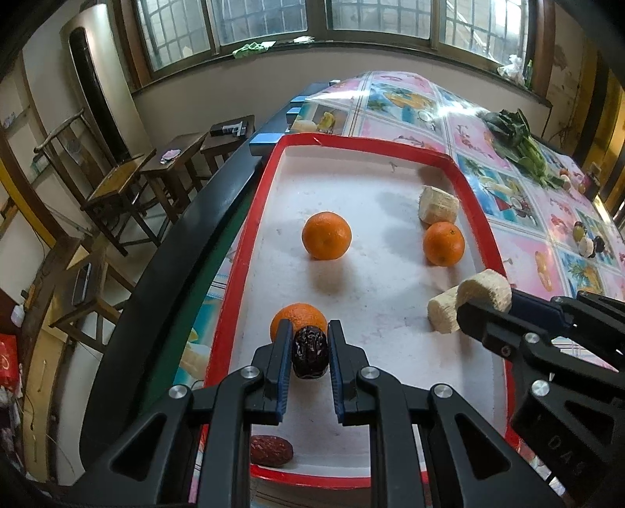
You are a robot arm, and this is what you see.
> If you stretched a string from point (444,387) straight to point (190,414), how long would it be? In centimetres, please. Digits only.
8.0
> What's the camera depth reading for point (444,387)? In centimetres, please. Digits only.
6.1
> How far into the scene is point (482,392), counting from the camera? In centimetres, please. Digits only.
11.7
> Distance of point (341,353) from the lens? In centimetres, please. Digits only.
9.1
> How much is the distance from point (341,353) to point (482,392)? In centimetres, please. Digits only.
12.2
